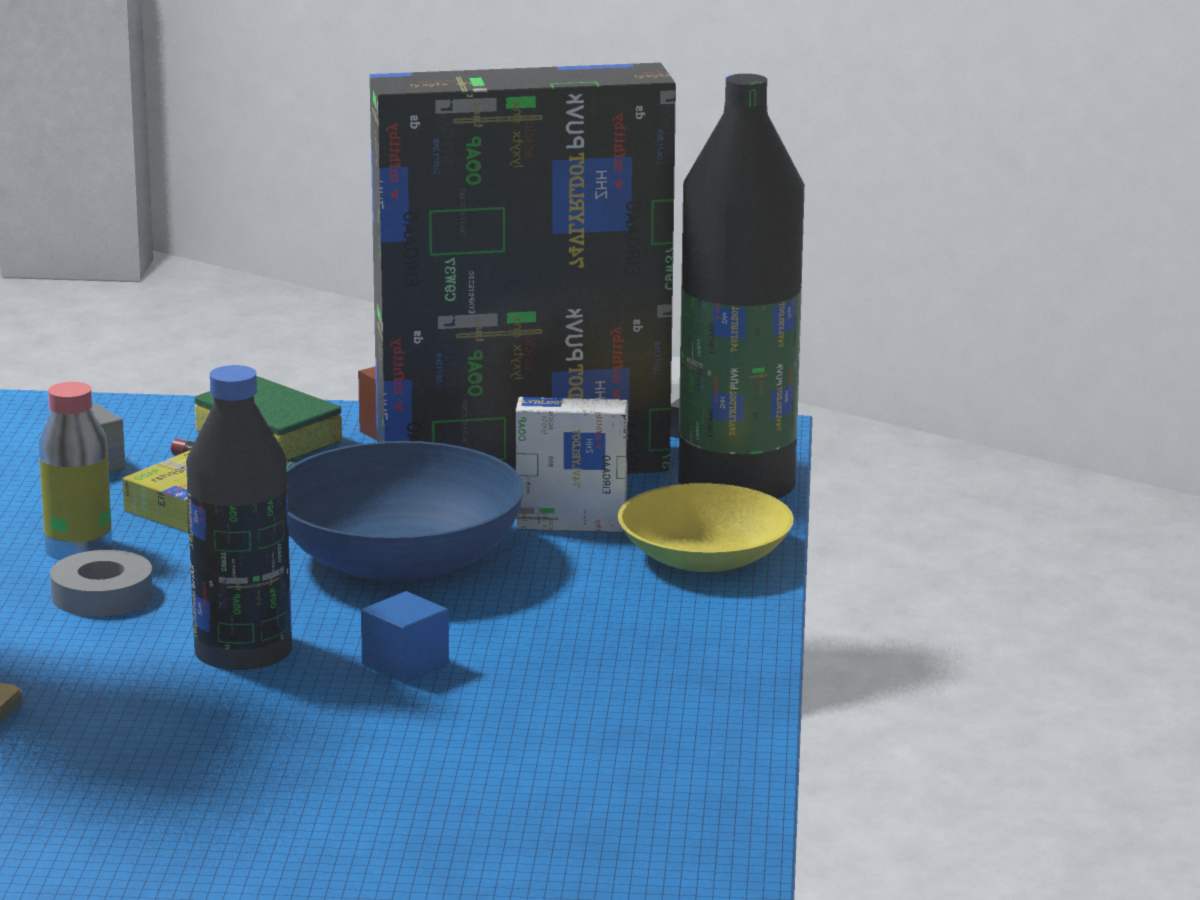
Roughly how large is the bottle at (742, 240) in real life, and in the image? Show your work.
Physical span ≈ 30.3 cm
Edges: (735, 485), (747, 73)
Span in the image = sqrt((747 - 735)^2 + (485 - 73)^2) = 412 px
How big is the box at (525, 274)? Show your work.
Physical span ≈ 24.3 cm
Edges: (522, 68), (528, 396)
Span in the image = sqrt((528 - 522)^2 + (396 - 68)^2) = 328 px
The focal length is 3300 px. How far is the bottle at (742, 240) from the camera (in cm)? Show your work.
Distance = focal length * physical span / span in the image = 3300 * 30.3 / 412 = 242.7 cm
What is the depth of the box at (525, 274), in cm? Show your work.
Distance = focal length * physical span / span in the image = 3300 * 24.3 / 328 = 244.5 cm
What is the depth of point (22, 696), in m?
2.127
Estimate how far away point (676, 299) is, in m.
5.099
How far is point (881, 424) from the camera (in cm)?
494.9
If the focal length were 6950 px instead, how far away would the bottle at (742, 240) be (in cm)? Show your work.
Distance = focal length * physical span / span in the image = 6950 * 30.3 / 412 = 511.1 cm
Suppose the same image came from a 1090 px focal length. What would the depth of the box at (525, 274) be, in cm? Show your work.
Distance = focal length * physical span / span in the image = 1090 * 24.3 / 328 = 80.8 cm
